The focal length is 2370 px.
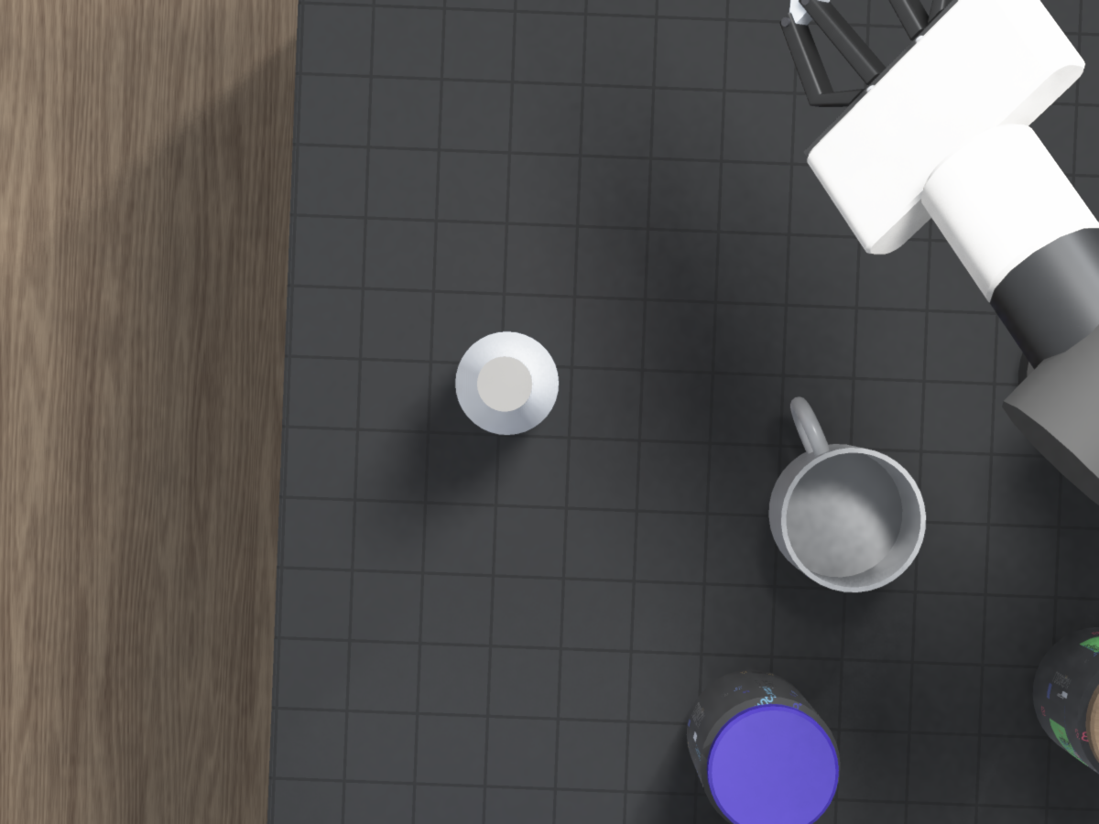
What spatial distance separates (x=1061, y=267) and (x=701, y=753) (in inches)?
18.43

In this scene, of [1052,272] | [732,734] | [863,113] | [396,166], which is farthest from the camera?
[396,166]

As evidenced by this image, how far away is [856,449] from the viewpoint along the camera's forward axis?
143.9 centimetres

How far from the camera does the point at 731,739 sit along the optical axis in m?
1.365

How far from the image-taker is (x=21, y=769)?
2380 millimetres

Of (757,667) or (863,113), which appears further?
(757,667)

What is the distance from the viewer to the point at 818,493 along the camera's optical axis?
59.54 inches

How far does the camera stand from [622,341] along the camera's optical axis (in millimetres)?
1514

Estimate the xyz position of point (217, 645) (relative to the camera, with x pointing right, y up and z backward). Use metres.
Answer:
(-0.334, -0.234, -2.379)

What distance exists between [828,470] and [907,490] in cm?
6.1

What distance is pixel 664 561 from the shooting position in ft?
4.976

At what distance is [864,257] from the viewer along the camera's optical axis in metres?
1.514

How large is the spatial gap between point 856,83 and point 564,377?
0.265 m

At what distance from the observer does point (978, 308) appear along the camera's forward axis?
1.515 metres

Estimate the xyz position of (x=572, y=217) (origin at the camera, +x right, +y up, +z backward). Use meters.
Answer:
(0.015, 0.124, -1.513)

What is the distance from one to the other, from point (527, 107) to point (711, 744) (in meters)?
0.424

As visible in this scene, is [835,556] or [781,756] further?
[835,556]
